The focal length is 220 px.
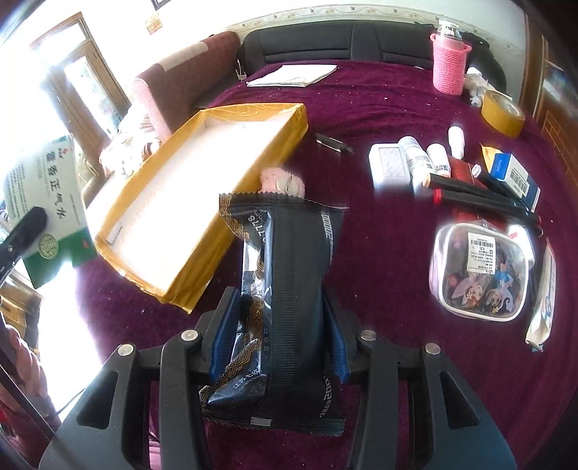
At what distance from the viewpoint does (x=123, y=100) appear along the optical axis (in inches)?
79.46

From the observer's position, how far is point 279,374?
7.8 cm

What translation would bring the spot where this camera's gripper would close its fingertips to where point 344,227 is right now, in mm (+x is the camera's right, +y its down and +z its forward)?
(62, -46, 75)

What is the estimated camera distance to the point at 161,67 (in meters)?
0.872

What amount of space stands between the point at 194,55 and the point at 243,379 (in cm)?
162.6

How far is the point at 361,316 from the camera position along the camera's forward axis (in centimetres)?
15.7

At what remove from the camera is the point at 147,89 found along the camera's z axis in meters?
0.876

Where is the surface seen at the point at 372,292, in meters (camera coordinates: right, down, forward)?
(0.077, 0.045, 0.165)

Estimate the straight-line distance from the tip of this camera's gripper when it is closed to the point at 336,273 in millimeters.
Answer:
72

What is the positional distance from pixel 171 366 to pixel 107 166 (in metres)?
2.635

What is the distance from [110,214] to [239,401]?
0.335m

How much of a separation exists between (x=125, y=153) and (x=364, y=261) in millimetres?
2065

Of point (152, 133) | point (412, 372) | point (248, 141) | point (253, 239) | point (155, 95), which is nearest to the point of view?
point (412, 372)

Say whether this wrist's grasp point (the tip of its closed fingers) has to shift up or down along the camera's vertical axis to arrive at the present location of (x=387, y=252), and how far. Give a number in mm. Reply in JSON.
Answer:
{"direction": "up", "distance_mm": 23}

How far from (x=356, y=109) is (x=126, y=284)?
438 mm

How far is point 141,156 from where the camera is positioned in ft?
4.698

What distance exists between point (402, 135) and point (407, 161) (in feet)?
0.294

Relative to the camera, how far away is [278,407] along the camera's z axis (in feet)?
0.238

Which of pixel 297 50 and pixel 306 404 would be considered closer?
pixel 306 404

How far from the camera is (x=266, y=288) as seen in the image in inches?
3.65

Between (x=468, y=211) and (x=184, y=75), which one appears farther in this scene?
(x=184, y=75)

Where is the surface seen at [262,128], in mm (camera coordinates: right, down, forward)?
(-26, -175, 328)

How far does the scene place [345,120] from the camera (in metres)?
0.299

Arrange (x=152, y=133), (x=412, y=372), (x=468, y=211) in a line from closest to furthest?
(x=412, y=372) → (x=468, y=211) → (x=152, y=133)

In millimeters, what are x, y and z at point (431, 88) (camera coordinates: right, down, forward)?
(341, -331, 321)

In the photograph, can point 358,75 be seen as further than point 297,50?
No

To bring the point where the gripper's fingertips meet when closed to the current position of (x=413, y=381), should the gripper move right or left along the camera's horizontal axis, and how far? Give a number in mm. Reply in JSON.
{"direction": "right", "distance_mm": 51}
